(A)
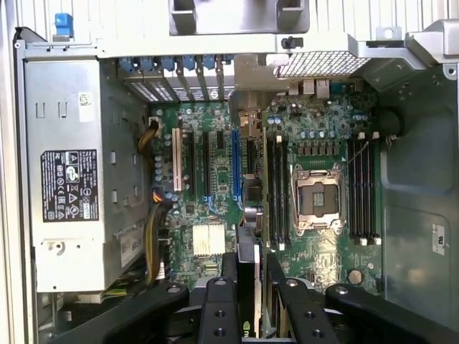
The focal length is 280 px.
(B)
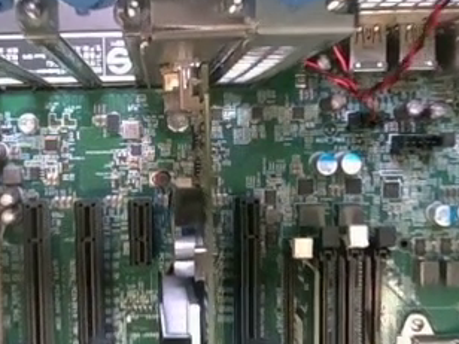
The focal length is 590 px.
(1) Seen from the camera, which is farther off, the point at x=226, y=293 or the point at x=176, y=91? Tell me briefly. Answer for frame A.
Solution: The more distant is the point at x=176, y=91.
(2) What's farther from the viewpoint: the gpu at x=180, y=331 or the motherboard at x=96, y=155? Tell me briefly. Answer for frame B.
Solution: The motherboard is the farther one.
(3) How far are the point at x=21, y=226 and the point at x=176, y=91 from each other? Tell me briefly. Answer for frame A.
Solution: approx 8.4 inches
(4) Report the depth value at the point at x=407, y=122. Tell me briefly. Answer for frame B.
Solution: I'd say 9.4 inches.
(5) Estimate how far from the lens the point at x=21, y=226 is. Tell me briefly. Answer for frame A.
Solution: Estimated at 10.0 inches.
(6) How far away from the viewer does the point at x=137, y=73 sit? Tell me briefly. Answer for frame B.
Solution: Depth: 7.4 inches.
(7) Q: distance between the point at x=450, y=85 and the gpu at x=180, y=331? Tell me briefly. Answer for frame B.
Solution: Looks like 5.7 inches.
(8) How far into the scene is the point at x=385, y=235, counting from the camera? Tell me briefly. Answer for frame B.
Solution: Estimated at 8.7 inches.
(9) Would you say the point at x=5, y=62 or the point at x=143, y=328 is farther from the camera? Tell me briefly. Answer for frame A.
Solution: The point at x=5, y=62, I'd say.
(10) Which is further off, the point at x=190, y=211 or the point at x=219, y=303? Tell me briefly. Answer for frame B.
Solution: The point at x=219, y=303 sits farther back.
